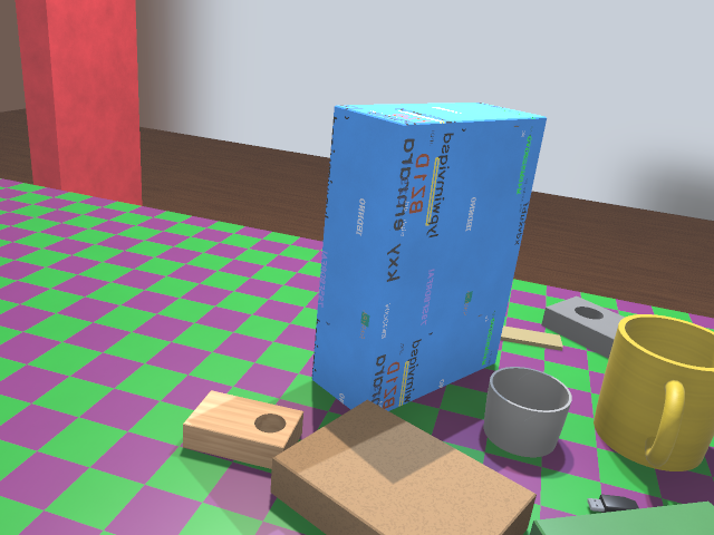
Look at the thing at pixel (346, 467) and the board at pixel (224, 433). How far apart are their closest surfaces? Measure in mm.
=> 8
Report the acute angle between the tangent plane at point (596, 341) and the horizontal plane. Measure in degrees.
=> 90
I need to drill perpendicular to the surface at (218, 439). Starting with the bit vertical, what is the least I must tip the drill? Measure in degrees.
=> 90
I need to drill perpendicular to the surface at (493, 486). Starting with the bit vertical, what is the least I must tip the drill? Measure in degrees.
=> 0
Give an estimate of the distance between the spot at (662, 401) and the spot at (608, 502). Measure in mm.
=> 70
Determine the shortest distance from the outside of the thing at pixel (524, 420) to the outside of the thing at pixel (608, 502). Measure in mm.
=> 41
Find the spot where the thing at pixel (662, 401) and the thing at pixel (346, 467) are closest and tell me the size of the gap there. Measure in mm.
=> 80
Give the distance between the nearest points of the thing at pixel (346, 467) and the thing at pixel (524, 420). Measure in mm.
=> 48
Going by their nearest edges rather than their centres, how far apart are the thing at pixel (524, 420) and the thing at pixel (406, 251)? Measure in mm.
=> 39
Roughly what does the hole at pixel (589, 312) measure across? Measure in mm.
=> 24
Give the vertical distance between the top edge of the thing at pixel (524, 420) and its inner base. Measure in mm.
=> 32
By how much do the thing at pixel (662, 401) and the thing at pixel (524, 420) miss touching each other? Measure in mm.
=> 28
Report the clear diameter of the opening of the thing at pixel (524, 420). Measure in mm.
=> 47
